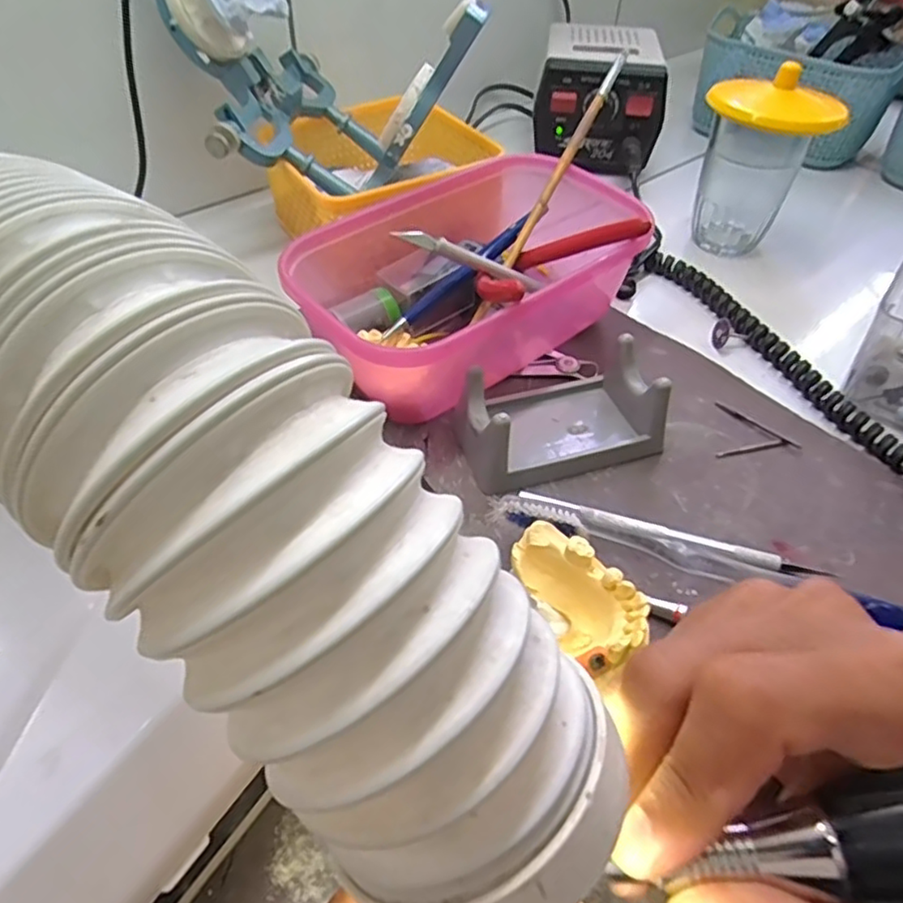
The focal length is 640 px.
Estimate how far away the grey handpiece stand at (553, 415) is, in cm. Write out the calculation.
Edge pixels: (457, 436), (670, 386)
Real span across the view ≈ 10.9 cm
Span in the image = √((670 - 457)² + (436 - 386)²) = 219 px
Depth = focal length × real span / span in the image = 640 × 10.9 / 219 = 31.9 cm
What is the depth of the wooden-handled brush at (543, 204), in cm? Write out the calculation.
Edge pixels: (625, 53), (473, 322)
Real span across the view ≈ 18.1 cm
Span in the image = √((625 - 473)² + (322 - 53)²) = 309 px
Depth = focal length × real span / span in the image = 640 × 18.1 / 309 = 37.5 cm
